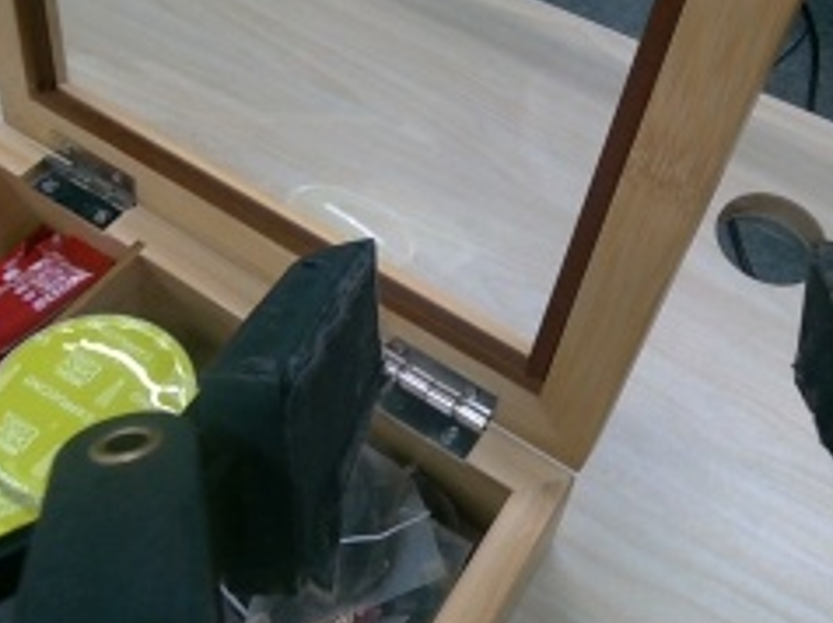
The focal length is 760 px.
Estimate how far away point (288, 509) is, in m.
0.070
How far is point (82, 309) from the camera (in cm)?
22.2
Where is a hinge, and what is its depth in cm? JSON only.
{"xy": [435, 400], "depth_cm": 21.0}
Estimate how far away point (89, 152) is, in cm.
24.3
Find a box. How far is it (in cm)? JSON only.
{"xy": [418, 61], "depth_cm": 19.2}
